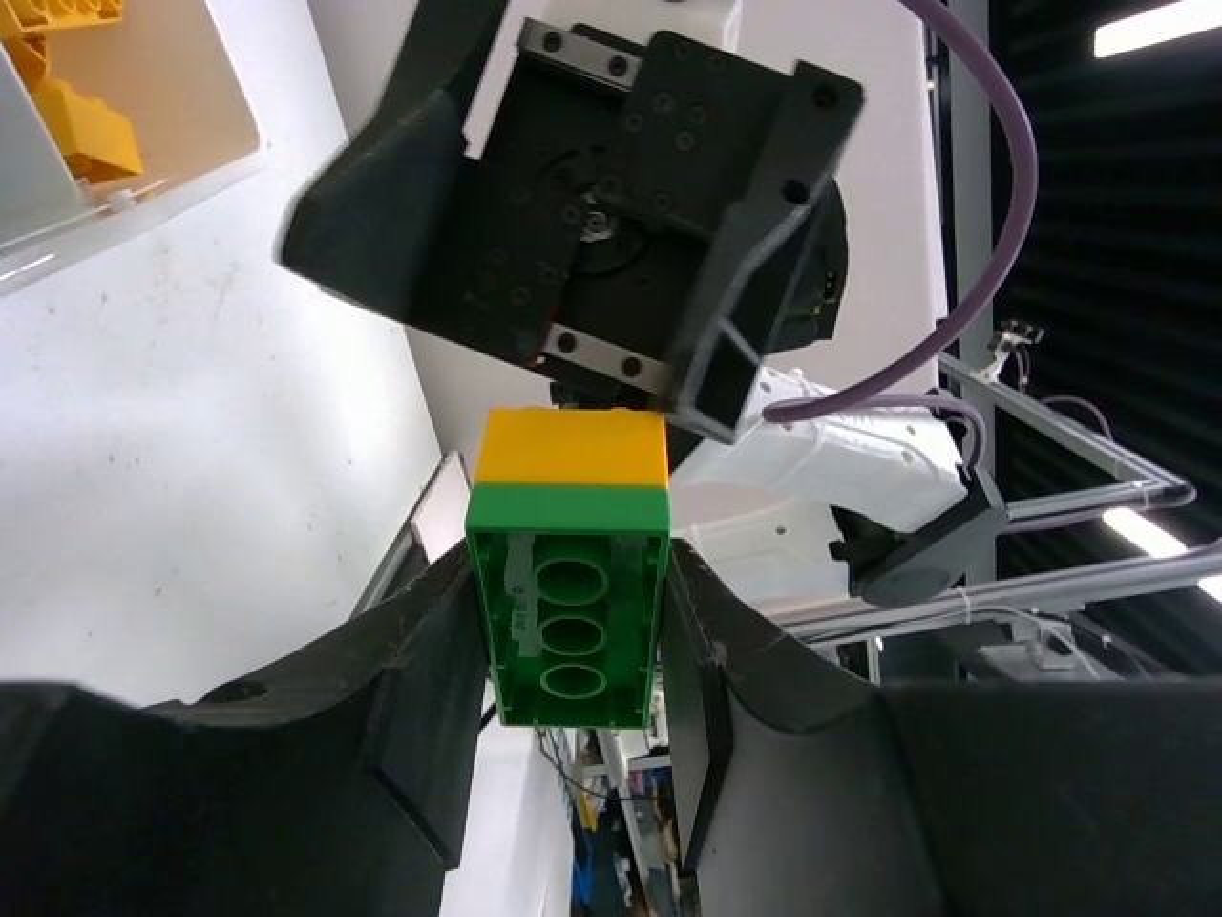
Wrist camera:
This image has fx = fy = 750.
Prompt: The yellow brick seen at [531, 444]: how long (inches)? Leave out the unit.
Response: 1.2

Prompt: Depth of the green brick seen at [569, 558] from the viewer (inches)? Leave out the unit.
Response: 4.9

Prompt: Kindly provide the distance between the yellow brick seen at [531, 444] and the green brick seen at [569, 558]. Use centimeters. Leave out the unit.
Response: 2.1

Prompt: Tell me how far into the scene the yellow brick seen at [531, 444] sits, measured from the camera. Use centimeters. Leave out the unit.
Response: 13.0

